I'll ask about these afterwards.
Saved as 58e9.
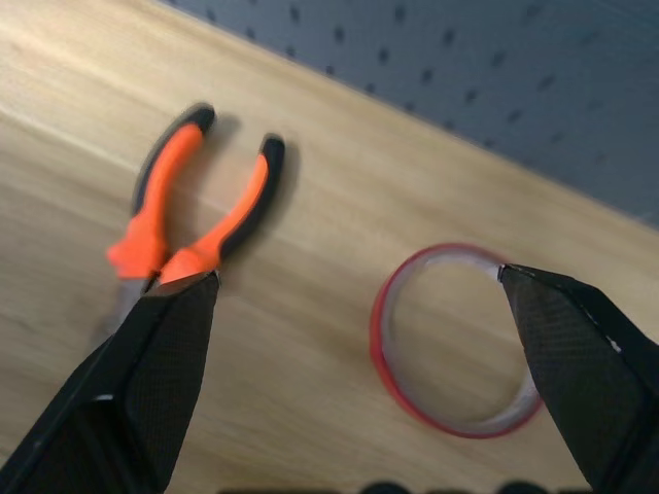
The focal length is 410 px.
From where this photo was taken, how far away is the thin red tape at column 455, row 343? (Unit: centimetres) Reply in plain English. The camera is separated from the thin red tape at column 455, row 343 by 19.9 cm.
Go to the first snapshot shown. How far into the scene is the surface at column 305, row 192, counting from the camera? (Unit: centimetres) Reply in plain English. The camera sees the surface at column 305, row 192 at a depth of 20.8 cm.
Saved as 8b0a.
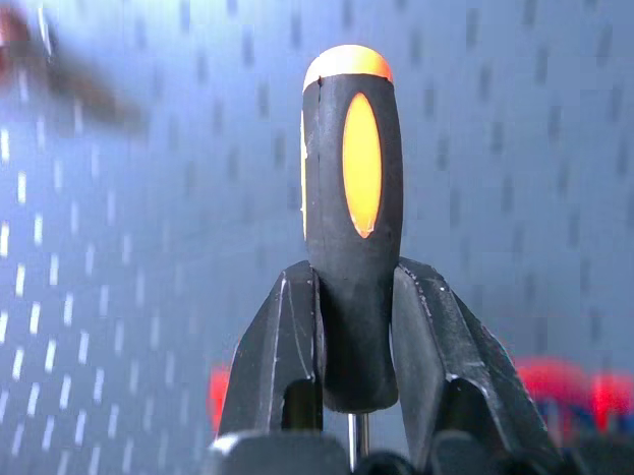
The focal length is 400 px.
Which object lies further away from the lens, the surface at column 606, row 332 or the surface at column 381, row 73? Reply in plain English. Between the surface at column 606, row 332 and the surface at column 381, row 73, the more distant from the lens is the surface at column 606, row 332.
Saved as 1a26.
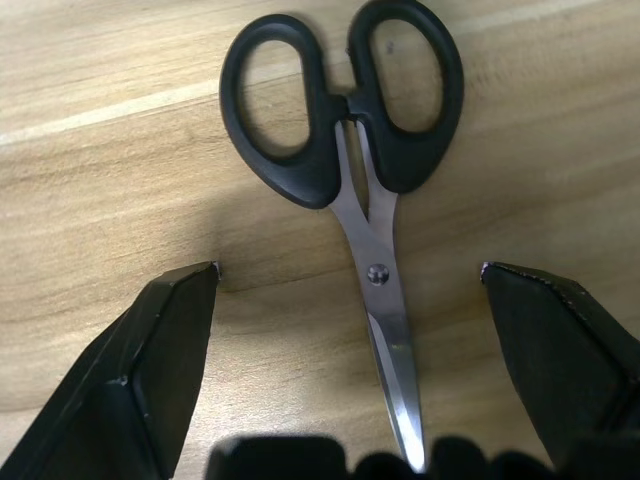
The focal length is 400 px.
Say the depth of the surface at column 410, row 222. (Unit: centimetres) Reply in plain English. The camera is separated from the surface at column 410, row 222 by 10.8 cm.
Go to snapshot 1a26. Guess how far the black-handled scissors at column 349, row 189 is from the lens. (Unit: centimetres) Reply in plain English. Seen from the camera, the black-handled scissors at column 349, row 189 lie at a depth of 10.5 cm.
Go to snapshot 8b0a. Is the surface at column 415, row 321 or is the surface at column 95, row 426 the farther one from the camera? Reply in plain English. Of the surface at column 415, row 321 and the surface at column 95, row 426, the one with the larger depth is the surface at column 95, row 426.
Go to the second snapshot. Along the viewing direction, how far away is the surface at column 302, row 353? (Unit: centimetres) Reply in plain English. The camera is separated from the surface at column 302, row 353 by 6.7 cm.
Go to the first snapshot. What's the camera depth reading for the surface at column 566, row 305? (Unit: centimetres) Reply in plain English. Along the camera's viewing axis, the surface at column 566, row 305 is 7.7 cm out.
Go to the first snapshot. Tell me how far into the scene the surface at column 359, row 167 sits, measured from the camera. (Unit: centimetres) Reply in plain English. The distance from the camera to the surface at column 359, row 167 comes out to 21.9 cm.
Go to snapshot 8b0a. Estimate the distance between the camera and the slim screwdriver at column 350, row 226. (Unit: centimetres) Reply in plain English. The distance between the lens and the slim screwdriver at column 350, row 226 is 8.9 cm.
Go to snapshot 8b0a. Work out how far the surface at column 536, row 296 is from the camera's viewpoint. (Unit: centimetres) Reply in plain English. From where the picture was taken, the surface at column 536, row 296 is about 21.0 cm away.
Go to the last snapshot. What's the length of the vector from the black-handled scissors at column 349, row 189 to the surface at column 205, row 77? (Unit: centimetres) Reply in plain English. As the crow flies, the black-handled scissors at column 349, row 189 to the surface at column 205, row 77 is 5.2 cm.
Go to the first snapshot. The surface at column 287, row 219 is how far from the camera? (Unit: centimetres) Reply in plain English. The surface at column 287, row 219 is at a depth of 20.1 cm.
